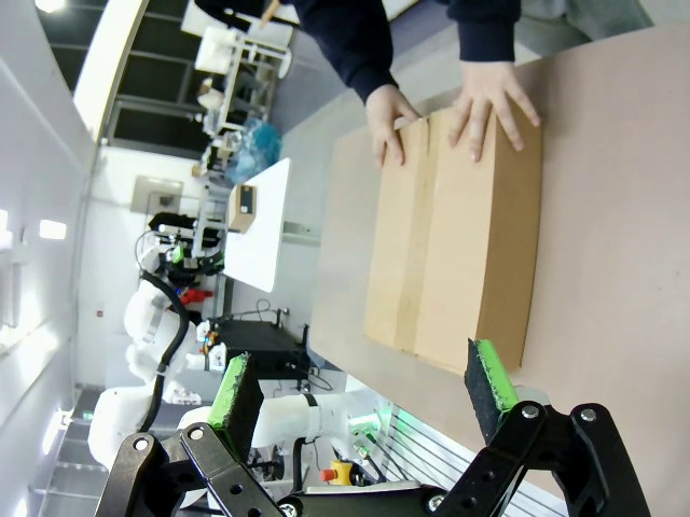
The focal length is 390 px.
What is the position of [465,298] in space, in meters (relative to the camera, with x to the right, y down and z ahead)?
(0.140, 0.037, 0.448)

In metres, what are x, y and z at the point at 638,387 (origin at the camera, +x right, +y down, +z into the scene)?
(0.317, 0.129, 0.327)

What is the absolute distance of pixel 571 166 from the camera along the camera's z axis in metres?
0.435

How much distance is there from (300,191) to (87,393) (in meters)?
3.870

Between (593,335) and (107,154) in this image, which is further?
(107,154)

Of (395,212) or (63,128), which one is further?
(63,128)

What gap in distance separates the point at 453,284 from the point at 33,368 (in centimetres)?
412.7

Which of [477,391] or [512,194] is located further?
[512,194]

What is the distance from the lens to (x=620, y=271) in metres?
0.369

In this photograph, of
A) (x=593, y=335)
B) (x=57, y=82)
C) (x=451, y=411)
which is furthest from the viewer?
(x=57, y=82)

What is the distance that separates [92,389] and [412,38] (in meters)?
5.557

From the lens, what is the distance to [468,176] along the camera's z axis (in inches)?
18.06

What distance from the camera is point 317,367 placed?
2.855 m

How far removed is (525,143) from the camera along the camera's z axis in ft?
1.484

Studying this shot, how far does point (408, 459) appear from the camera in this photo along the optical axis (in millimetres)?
848

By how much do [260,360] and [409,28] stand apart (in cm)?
255.0

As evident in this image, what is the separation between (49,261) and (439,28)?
413.8 cm

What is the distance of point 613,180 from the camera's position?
1.248 ft

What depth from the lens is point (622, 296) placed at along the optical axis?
36.3cm

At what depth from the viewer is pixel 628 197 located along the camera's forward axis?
0.364 m

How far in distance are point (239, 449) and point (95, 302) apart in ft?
17.865

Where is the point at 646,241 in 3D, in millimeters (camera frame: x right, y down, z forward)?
(329, -29, 341)

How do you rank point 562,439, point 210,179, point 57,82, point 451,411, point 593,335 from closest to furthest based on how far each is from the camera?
1. point 562,439
2. point 593,335
3. point 451,411
4. point 57,82
5. point 210,179
